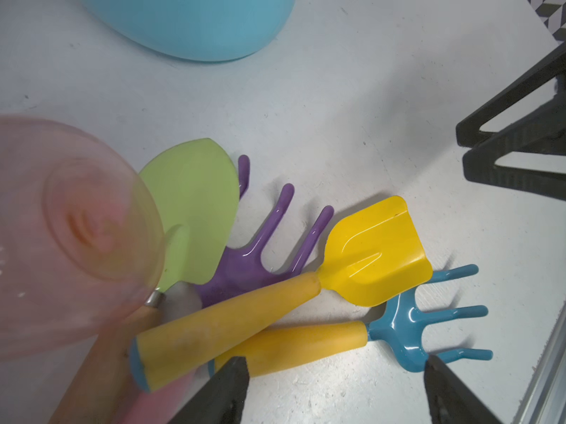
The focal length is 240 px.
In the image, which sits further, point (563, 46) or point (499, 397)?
point (499, 397)

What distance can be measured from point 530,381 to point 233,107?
14.09 inches

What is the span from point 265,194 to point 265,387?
126mm

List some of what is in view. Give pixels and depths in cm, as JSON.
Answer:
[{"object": "green trowel", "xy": [197, 205], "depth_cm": 16.9}]

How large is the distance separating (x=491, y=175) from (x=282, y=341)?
154 millimetres

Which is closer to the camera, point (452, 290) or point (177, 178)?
point (177, 178)

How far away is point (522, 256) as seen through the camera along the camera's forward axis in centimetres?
21.9

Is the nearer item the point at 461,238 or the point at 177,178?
the point at 177,178

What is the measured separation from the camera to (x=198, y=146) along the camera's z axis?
7.21 inches

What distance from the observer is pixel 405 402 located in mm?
167

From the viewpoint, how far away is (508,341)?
7.65 inches

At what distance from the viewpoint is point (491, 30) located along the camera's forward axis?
0.30m

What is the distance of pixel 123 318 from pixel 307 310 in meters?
0.11

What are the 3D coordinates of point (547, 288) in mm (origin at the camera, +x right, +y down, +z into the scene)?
(285, 77, 215)

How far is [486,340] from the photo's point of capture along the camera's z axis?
0.626 feet

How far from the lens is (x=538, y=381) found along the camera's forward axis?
0.19 meters

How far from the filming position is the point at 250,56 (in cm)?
22.1

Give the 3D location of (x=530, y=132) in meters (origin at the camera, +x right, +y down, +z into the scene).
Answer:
(0.118, -0.036, 0.099)
